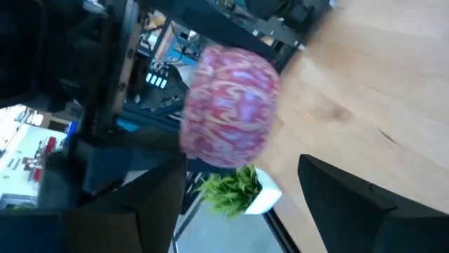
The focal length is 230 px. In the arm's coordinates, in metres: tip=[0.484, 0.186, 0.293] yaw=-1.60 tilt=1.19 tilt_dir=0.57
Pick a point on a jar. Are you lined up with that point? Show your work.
Jar: at (228, 105)
Where the gripper would land if lowered vertically: (446, 217)
Offset right in the picture ≈ 0.007 m (measured in the arm's xy plane; from this camera angle, the point appears left of the landing spot)
Offset up in the picture ≈ 0.024 m
Picture right, in the arm's axes = (cos(yaw), sin(yaw)) = (cos(-1.60), sin(-1.60)) = (-0.029, -1.000)
Picture up, in the arm's axes = (-sin(yaw), cos(yaw)) = (1.000, -0.029)
Move = offset right · picture right + offset up · picture up = 0.007 · (-0.029, -1.000) + 0.024 · (1.000, -0.029) = (0.024, -0.008) m
Target = tip + move = (0.484, 0.186) + (0.024, -0.008) = (0.508, 0.178) m
Length of the move = √(0.024² + (-0.008)²) = 0.025 m
Lined up (within 0.02 m)? 0.025 ≥ 0.02, so no
